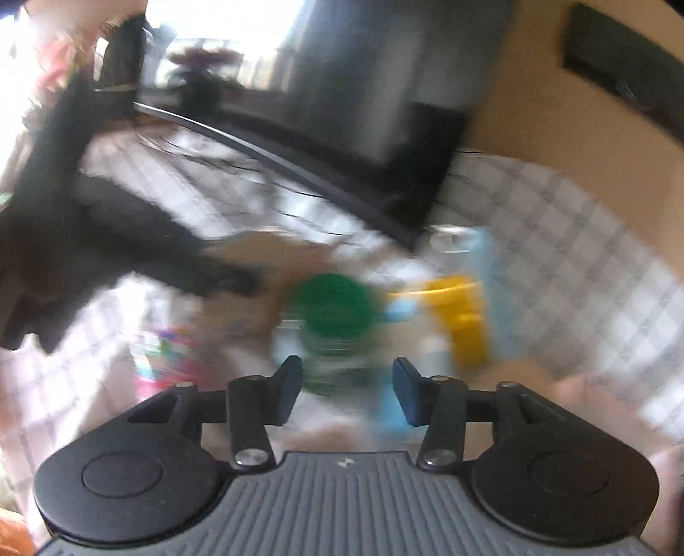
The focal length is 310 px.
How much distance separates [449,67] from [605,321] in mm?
287

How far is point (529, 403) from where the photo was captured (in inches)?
3.10

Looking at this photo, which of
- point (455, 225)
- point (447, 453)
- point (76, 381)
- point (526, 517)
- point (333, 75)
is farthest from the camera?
point (455, 225)

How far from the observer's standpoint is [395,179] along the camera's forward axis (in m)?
0.257

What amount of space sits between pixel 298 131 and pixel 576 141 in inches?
11.40

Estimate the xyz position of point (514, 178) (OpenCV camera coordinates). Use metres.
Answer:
(0.175, -0.133, 0.294)

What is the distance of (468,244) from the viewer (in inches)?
8.86

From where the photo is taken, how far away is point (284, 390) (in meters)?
0.101

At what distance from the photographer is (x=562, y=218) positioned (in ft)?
0.902

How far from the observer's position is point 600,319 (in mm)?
266

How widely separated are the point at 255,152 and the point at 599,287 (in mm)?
422

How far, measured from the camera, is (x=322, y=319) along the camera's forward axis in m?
0.219

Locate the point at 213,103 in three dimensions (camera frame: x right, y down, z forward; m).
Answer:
(-0.196, -0.289, 0.373)

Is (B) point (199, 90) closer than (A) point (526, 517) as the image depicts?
No

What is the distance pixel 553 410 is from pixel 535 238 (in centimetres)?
28.0

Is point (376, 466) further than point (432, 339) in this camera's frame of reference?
No

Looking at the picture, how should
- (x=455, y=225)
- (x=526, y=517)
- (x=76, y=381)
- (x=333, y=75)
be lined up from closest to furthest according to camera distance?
1. (x=526, y=517)
2. (x=76, y=381)
3. (x=333, y=75)
4. (x=455, y=225)

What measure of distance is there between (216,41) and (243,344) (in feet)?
1.407

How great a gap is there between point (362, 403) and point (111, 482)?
21.4 cm

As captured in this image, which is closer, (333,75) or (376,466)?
(376,466)

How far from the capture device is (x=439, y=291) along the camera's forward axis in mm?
241

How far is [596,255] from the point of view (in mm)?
260

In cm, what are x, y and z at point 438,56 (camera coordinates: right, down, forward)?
(6.7, -18.6, 18.5)
